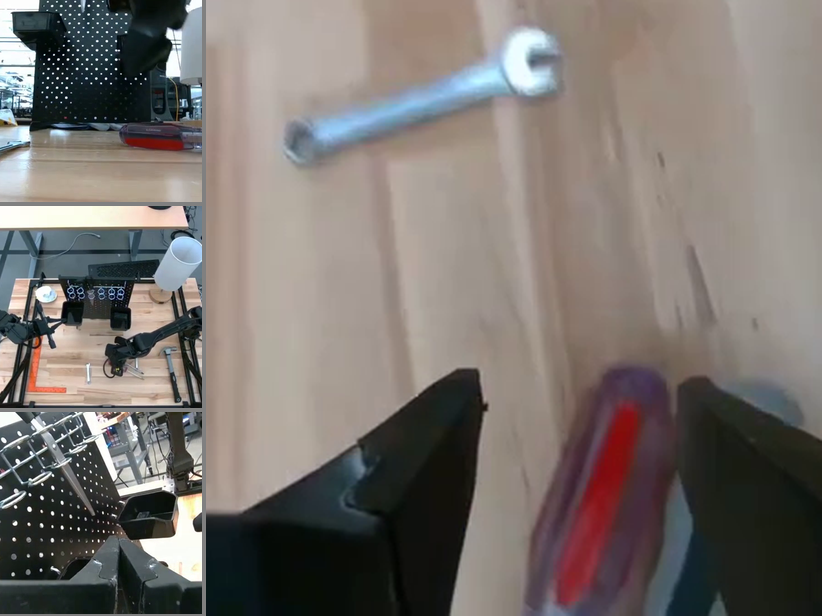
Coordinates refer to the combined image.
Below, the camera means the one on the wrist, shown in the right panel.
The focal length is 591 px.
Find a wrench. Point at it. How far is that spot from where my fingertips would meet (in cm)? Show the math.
Where the fingertips would meet: pixel (580, 389), depth ≈ 10.9 cm
Wrench: pixel (420, 97), depth ≈ 22.5 cm
Ahead = object depth - fingertip depth = 22.5 - 10.9 = 11.6 cm
Right of the fingertips ≈ -5.0 cm
Down from the fingertips ≈ -9.2 cm
Distance = √(ahead² + right² + down²) = √(11.6² + (-5.0)² + (-9.2)²) = 15.6 cm
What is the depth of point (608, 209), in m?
0.20
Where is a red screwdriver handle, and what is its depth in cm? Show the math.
Position in the image: (603, 490)
Edge pixels: (552, 483), (666, 508)
Apparent size = √((666 - 552)² + (508 - 483)²) = 117 px
Physical size ≈ 3.7 cm
Distance from the camera = focal length · physical size / apparent size = 591 · 3.7 / 117 = 18.7 cm
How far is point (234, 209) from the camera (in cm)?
23.9
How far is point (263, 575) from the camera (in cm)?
3.4
